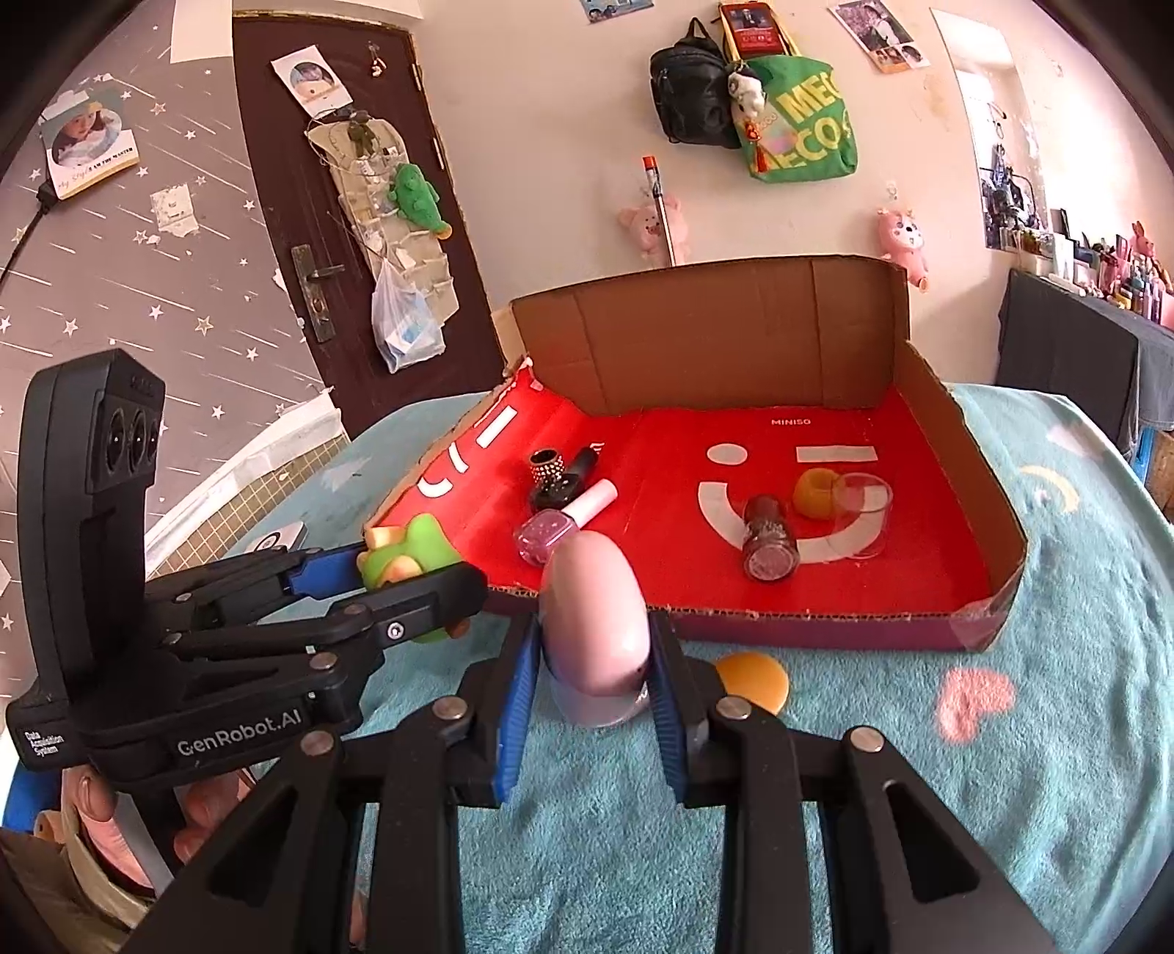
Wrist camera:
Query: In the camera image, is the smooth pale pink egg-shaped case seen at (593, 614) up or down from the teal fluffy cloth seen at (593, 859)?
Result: up
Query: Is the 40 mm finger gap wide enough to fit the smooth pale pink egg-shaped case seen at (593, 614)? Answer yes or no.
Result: yes
